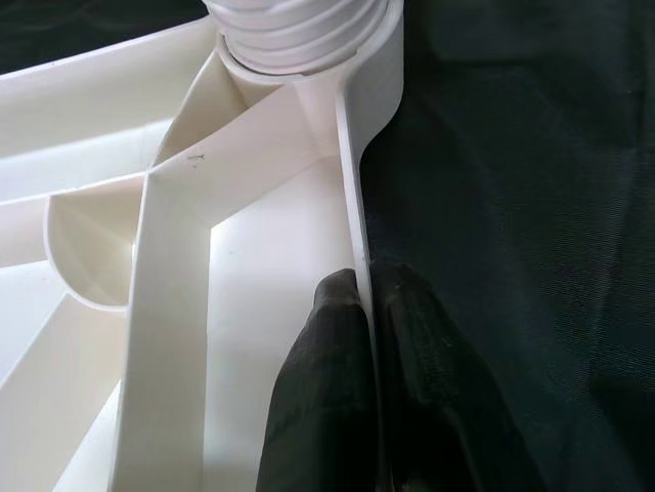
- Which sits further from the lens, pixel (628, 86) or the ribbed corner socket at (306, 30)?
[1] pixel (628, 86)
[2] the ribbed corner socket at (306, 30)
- 1
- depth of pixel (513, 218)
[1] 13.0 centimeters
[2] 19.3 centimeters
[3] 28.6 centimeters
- 1
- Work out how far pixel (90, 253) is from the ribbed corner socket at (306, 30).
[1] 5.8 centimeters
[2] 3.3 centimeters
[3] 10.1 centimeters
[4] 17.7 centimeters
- 3
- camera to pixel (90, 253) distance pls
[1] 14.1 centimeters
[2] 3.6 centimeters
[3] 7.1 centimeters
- 1
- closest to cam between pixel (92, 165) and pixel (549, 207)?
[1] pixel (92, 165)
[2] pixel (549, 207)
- 2
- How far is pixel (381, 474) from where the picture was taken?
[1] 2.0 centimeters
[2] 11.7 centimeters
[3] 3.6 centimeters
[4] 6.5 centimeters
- 4
